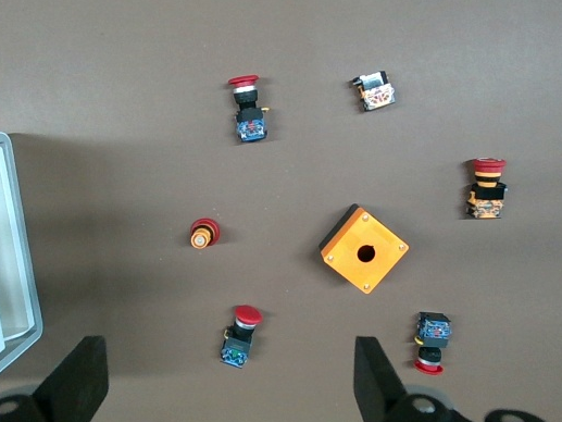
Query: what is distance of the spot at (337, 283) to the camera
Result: about 58.0 centimeters
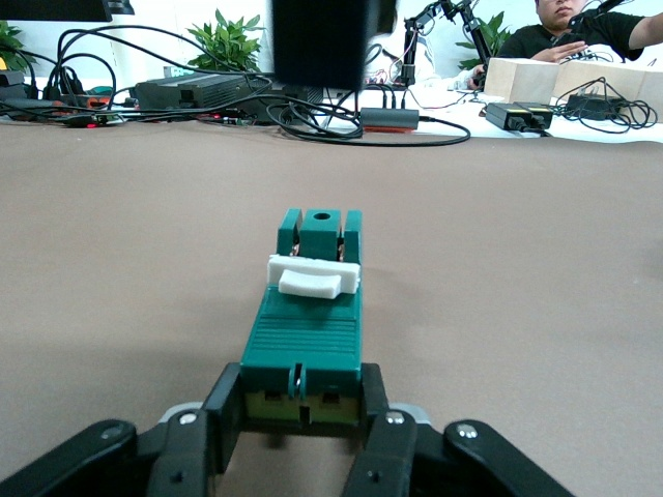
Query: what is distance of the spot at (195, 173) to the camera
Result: about 42.4 centimeters
